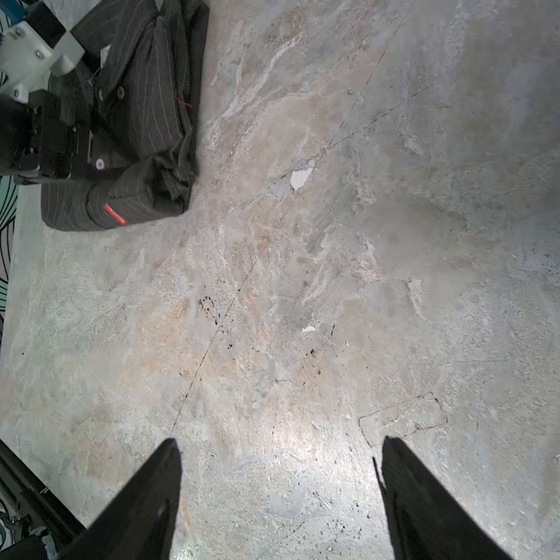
Quick check: fingertips to the pinstriped fabric at [146, 82], along the approach axis, how far?
Around 30.5 cm
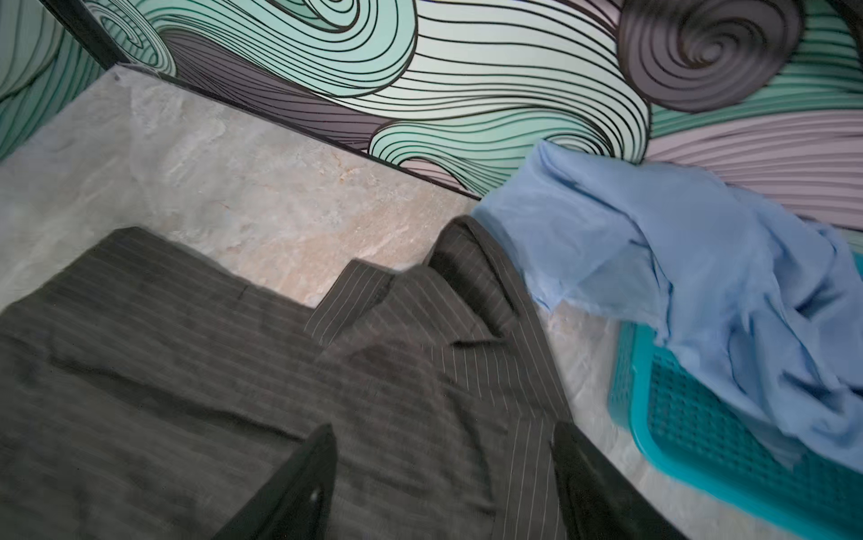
Quick check: fingertips to the teal perforated basket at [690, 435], along the approach axis, how far?
Around 14.9 cm
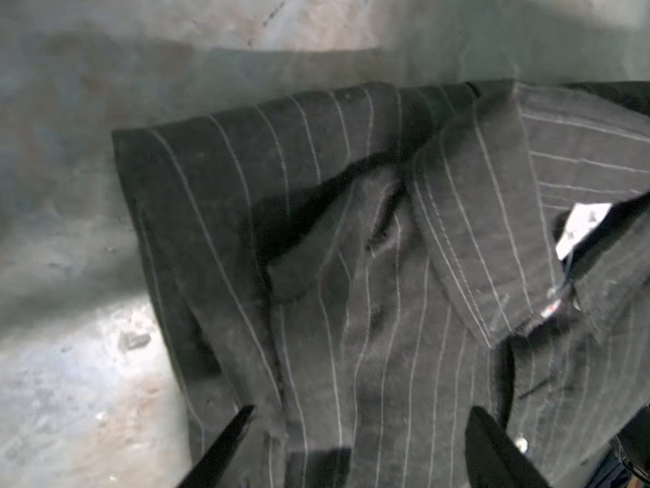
Quick check: fingertips to the striped fabric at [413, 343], along the approach axis, how far?
Around 4.5 cm
